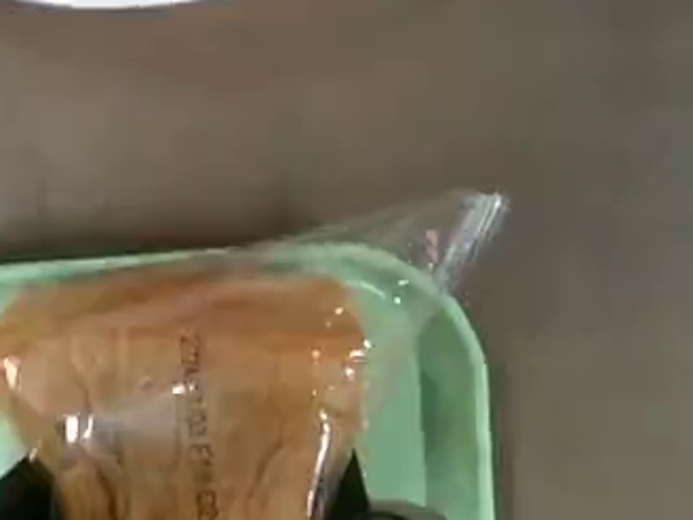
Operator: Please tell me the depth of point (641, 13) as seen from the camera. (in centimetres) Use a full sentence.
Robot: Point (641, 13) is at a depth of 19.2cm.
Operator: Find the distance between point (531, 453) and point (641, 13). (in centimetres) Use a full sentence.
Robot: Between point (531, 453) and point (641, 13), the distance is 10.7cm.
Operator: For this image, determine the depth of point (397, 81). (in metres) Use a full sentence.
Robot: From the lens, point (397, 81) is about 0.189m away.
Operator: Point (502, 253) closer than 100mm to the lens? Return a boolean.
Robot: False
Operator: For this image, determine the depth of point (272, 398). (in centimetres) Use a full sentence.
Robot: The camera is separated from point (272, 398) by 14.4cm.
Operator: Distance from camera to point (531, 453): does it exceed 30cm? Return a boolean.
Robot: False
